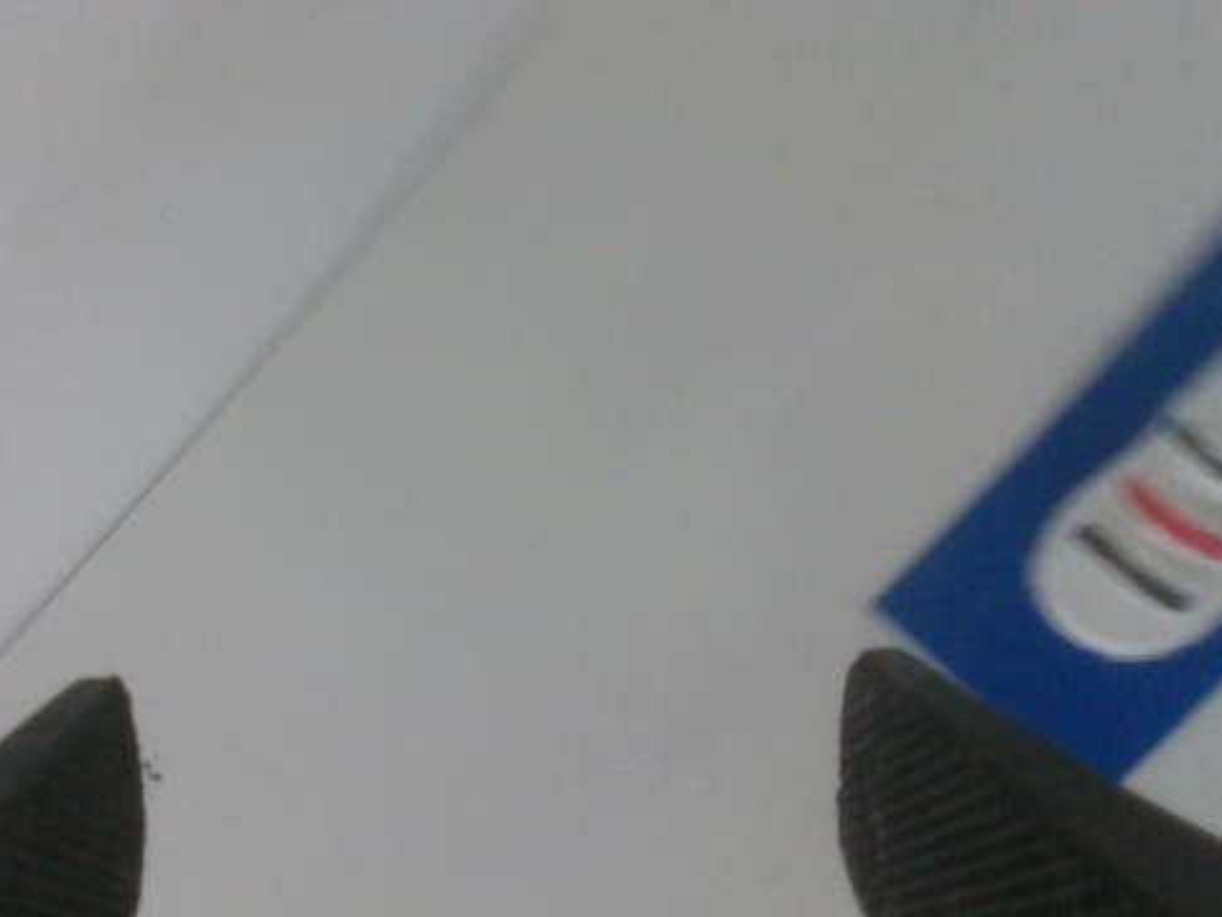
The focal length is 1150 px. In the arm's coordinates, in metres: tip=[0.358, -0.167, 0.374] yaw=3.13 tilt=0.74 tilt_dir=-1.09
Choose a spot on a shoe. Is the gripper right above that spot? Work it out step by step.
Shoe: pixel (1167, 520)
Spot straight below the gripper: (867, 767)
Error right in the picture ≈ 0.104 m
Error up in the picture ≈ 0.074 m
Picture right, in the arm's axes = (cos(yaw), sin(yaw)) = (cos(3.13), sin(3.13)) = (-1.000, 0.012)
Picture up, in the arm's axes = (-sin(yaw), cos(yaw)) = (-0.012, -1.000)
Move = error right × picture right + error up × picture up = 0.104 × (-1.000, 0.012) + 0.074 × (-0.012, -1.000) = (-0.105, -0.073) m
New position = tip + move = (0.358, -0.167) + (-0.105, -0.073) = (0.253, -0.240) m
Distance to move = √((-0.105)² + (-0.073)²) = 0.128 m
Lined up (within 0.02 m)? 0.128 ≥ 0.02, so no
